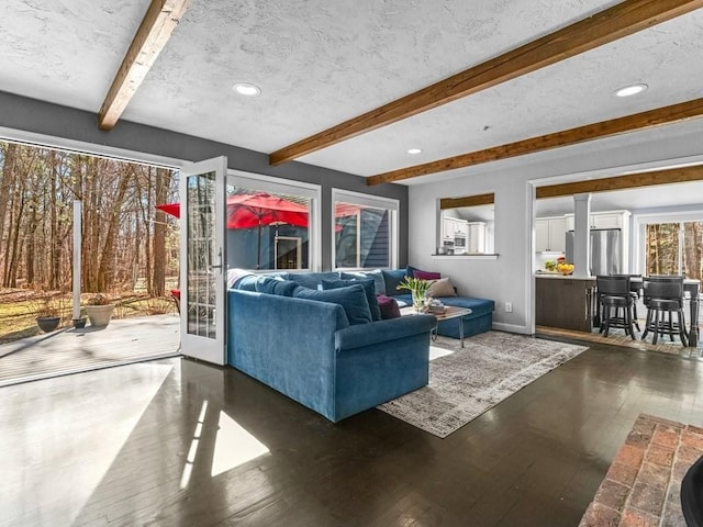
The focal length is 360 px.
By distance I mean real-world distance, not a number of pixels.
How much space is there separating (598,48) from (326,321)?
2.55 metres

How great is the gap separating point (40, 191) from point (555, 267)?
8661 millimetres

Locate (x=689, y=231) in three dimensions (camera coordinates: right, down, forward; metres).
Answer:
(7.06, -0.68, 7.54)

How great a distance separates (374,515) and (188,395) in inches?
77.6

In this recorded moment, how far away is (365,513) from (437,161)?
4685 mm

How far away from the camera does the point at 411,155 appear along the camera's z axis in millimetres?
4934

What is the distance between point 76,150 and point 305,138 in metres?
2.27

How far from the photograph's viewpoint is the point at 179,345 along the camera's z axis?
459cm

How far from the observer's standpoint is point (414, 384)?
9.78ft

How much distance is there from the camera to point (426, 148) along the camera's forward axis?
4.65 metres

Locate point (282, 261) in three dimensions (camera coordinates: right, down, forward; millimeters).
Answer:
(-1034, -25, 5430)

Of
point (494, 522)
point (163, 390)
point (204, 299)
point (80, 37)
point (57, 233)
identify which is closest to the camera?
point (494, 522)

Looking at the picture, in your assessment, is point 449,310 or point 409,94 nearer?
point 409,94

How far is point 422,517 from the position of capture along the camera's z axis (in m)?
1.56

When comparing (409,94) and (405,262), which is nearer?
(409,94)

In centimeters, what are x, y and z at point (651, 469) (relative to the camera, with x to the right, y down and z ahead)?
(149, 102, 179)

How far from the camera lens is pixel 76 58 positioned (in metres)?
2.51

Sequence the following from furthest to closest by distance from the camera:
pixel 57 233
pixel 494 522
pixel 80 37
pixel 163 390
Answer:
1. pixel 57 233
2. pixel 163 390
3. pixel 80 37
4. pixel 494 522

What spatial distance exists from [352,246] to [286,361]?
3655 millimetres

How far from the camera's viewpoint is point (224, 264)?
366cm

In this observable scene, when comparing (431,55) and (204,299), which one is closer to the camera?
(431,55)

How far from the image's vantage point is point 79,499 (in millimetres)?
1671

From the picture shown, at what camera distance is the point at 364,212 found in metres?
6.50
